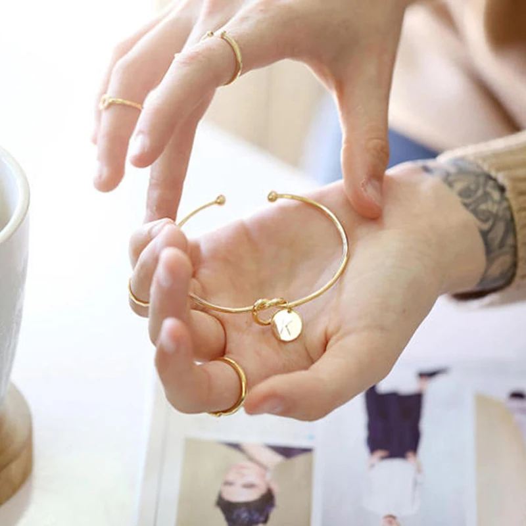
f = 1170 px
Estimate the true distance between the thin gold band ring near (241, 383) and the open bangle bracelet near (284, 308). About 0.058 meters
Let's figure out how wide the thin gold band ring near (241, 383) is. About 0.019 meters
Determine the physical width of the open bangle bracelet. About 0.061 meters
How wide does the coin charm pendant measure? About 0.012 meters
